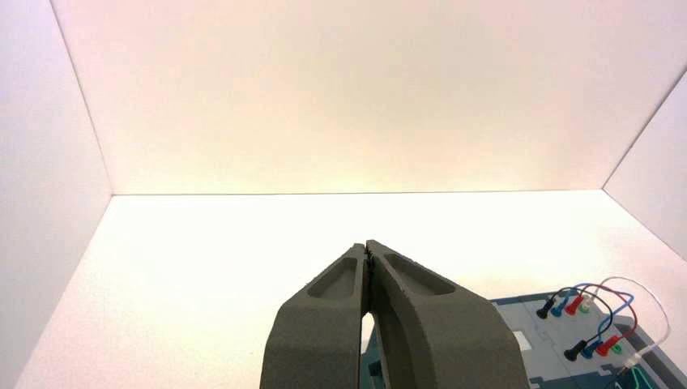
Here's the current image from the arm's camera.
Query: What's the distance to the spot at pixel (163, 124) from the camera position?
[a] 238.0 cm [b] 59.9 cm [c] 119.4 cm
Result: [b] 59.9 cm
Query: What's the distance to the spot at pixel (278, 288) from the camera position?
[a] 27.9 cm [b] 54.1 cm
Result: [b] 54.1 cm
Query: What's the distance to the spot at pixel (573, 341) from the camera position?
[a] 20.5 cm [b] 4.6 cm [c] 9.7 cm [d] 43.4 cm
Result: [d] 43.4 cm
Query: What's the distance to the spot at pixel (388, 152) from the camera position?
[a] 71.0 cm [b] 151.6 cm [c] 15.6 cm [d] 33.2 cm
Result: [a] 71.0 cm
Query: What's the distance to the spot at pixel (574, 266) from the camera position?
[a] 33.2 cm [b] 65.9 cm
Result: [b] 65.9 cm
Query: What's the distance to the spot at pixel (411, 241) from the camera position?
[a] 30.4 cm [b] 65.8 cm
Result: [b] 65.8 cm
